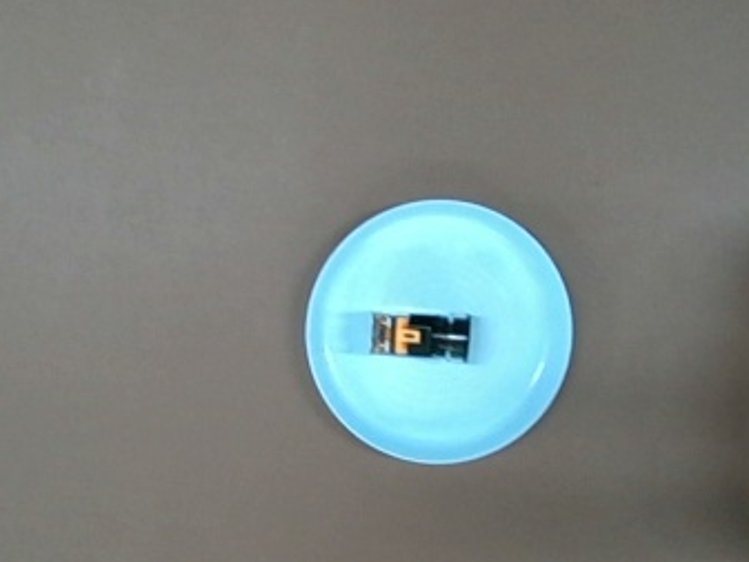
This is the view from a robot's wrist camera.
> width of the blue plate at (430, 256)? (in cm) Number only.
18.8
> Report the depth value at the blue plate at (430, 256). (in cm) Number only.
61.1
